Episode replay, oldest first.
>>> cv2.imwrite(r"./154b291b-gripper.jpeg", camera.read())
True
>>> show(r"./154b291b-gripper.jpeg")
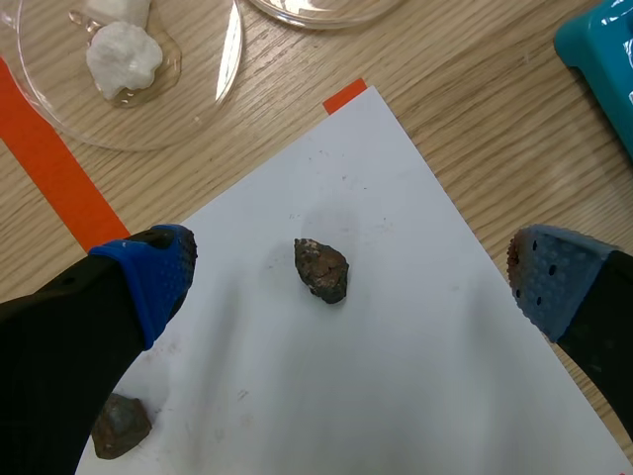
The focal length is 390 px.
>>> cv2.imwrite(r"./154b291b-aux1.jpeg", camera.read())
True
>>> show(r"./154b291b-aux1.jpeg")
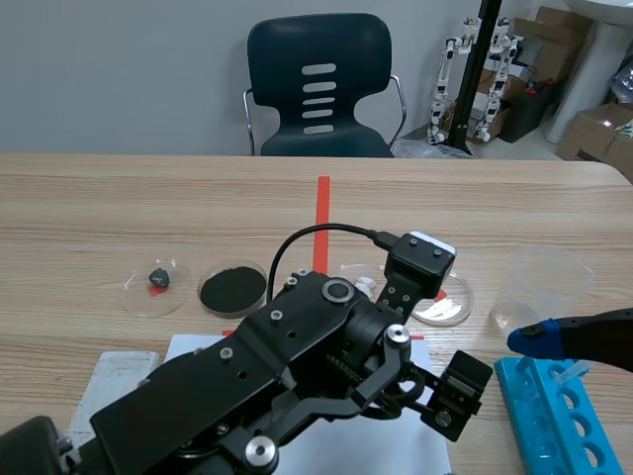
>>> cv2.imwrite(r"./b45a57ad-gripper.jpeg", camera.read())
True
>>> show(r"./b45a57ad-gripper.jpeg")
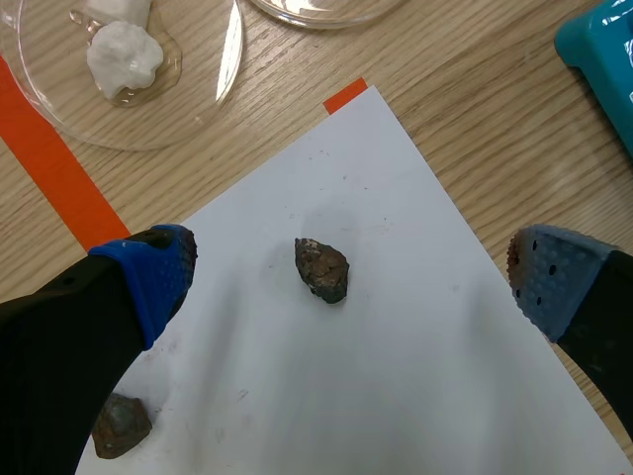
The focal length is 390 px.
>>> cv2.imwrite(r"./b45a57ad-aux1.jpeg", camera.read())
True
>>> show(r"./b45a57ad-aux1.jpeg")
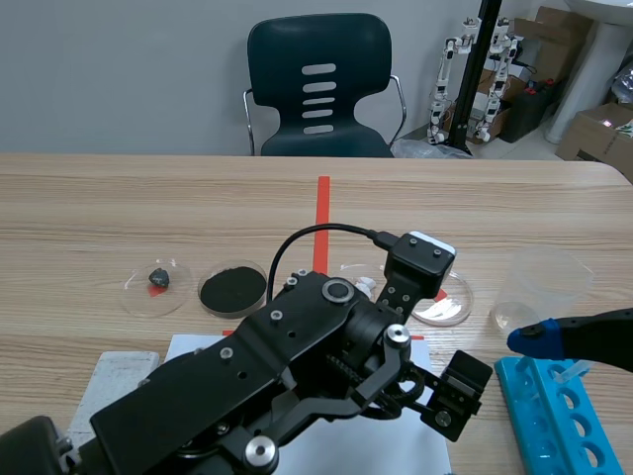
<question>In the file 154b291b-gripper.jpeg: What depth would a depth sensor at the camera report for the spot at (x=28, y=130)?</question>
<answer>158 millimeters</answer>
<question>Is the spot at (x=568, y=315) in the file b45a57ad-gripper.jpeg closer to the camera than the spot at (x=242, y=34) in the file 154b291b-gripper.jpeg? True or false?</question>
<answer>True</answer>
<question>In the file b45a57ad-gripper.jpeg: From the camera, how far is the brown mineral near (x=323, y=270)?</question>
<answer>144 millimeters</answer>
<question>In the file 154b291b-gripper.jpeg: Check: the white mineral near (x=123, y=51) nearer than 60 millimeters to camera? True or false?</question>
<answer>False</answer>
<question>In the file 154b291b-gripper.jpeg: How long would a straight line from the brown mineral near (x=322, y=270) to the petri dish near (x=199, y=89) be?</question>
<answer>89 millimeters</answer>
